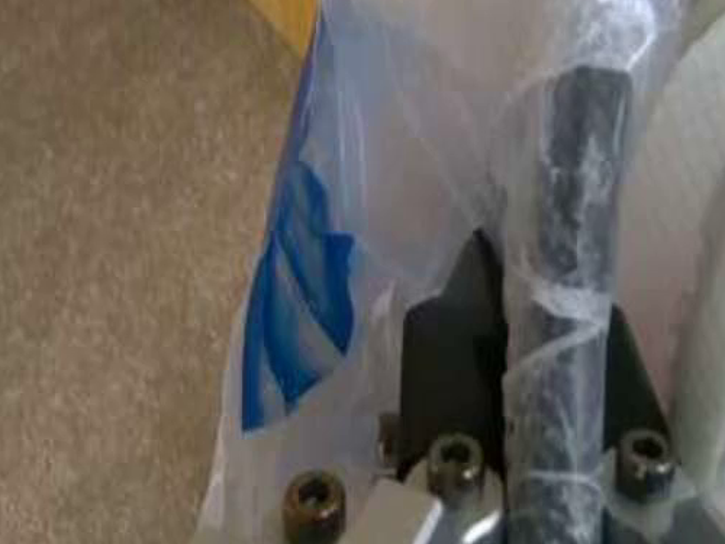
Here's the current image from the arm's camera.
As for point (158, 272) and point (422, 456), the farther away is point (158, 272).
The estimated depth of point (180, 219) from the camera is 45.1 centimeters.
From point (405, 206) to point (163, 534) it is 28.2 centimeters.
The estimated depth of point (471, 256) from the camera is 13.3 centimeters.
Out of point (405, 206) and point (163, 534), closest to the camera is point (405, 206).
